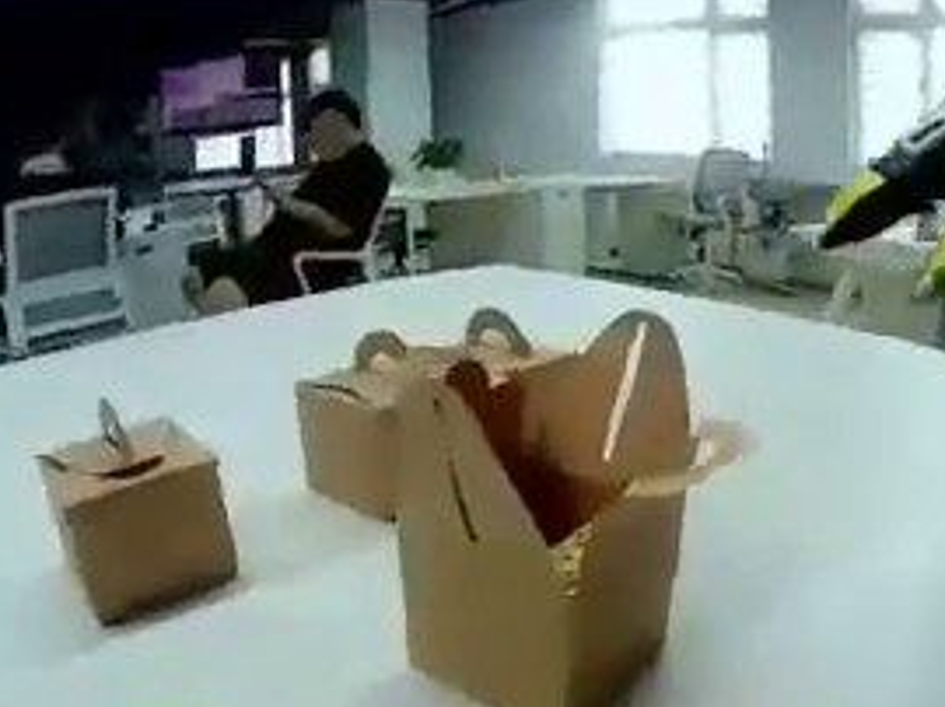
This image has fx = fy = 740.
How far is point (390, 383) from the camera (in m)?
0.52
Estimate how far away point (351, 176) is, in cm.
264.5
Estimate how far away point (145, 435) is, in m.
0.44
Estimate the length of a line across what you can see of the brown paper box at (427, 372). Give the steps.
Physical size: about 20.1 cm
Endpoints: (309, 484), (495, 309)
Apparent size = sqrt((495 - 309)^2 + (484 - 309)^2) = 255 px
